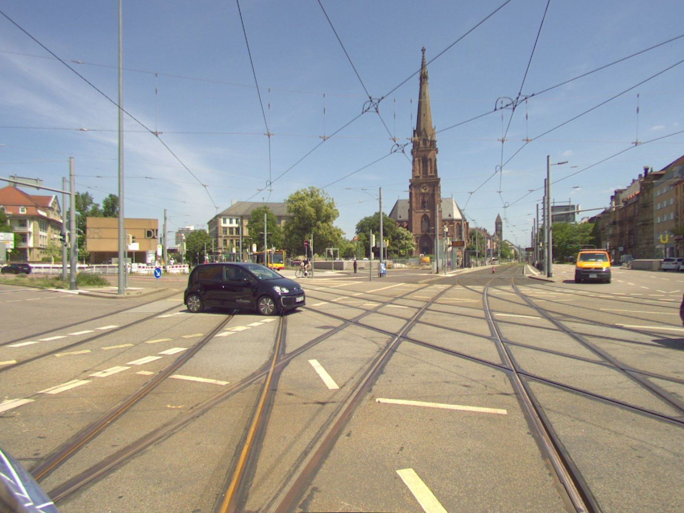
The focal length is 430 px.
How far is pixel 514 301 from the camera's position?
14.2 metres

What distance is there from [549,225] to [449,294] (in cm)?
1906

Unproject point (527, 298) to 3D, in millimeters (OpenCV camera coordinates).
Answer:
(6771, 1483, 15440)

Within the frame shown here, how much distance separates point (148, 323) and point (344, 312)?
486 centimetres

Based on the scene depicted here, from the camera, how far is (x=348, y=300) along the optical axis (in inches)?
605

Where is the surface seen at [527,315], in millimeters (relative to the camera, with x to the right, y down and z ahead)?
(4590, 1420, 10475)

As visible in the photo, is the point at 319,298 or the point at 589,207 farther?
the point at 589,207

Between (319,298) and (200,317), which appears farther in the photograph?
(319,298)

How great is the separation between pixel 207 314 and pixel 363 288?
1128cm

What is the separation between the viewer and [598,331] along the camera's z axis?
8229mm

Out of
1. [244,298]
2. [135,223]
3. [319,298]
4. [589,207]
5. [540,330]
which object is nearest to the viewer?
[540,330]

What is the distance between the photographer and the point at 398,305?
1319 centimetres

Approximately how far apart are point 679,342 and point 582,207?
3422 cm

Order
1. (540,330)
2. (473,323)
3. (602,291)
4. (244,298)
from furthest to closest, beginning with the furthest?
(602,291)
(244,298)
(473,323)
(540,330)

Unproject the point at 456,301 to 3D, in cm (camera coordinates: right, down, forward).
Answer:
(392, 148, 1450)

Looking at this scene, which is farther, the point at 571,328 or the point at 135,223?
the point at 135,223

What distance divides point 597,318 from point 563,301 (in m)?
4.41

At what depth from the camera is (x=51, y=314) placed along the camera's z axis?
41.3ft

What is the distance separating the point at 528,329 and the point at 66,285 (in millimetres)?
27203

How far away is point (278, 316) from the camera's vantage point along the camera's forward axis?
11140 mm

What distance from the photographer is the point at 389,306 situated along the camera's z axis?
42.6 feet

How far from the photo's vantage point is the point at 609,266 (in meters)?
25.0

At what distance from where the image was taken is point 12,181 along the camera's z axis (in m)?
22.0
